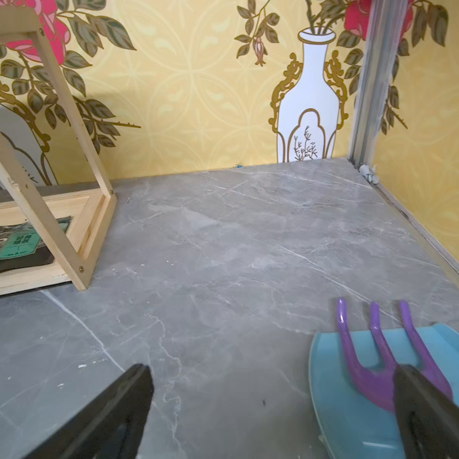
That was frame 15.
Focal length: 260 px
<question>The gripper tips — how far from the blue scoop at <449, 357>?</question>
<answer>19.8 cm</answer>
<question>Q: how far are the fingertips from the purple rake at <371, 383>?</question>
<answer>13.9 cm</answer>
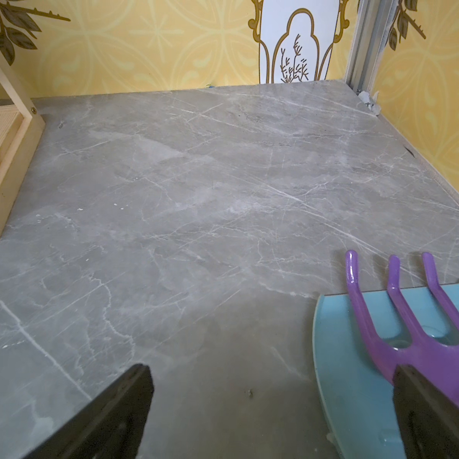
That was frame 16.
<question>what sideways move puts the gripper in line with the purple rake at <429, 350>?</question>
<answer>right by 9.3 cm</answer>
